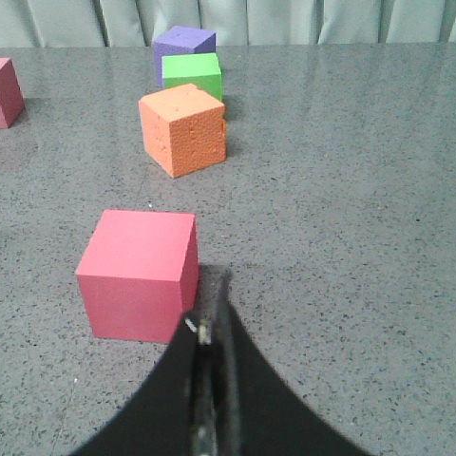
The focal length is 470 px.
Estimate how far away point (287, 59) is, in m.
0.670
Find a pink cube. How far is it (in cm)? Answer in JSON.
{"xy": [139, 266], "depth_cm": 27.2}
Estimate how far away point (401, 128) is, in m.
0.502
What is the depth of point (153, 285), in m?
0.267
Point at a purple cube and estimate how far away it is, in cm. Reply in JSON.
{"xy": [180, 40], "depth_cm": 57.2}
